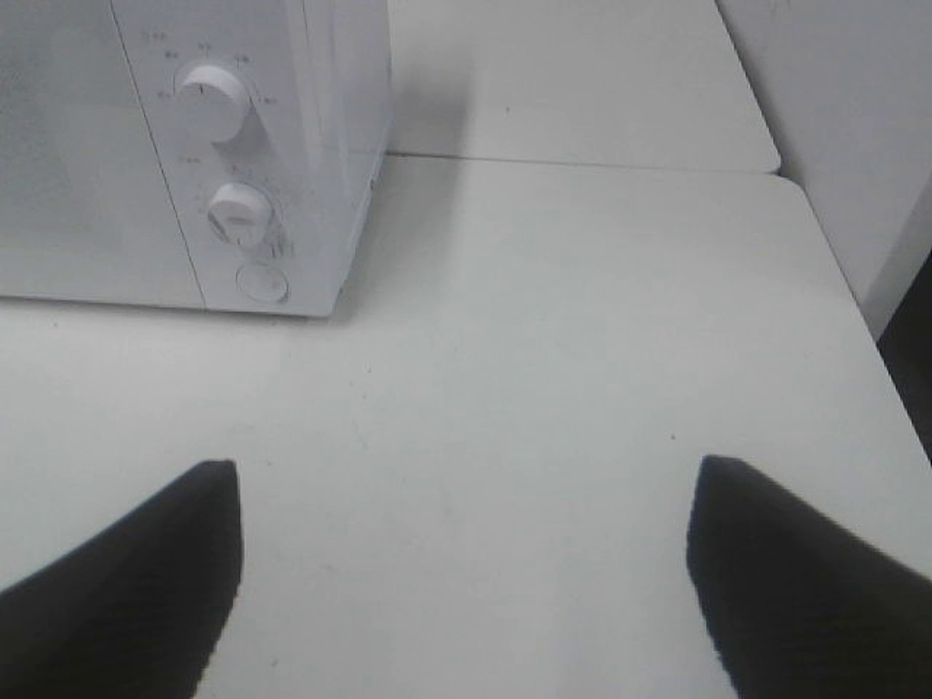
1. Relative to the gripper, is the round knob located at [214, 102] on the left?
Yes
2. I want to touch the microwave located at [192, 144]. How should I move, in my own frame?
15.5 cm to the left, 1.5 cm up, 34.5 cm forward
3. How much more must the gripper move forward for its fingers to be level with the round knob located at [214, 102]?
Around 31.4 cm
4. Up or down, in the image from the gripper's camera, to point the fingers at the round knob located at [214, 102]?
Up
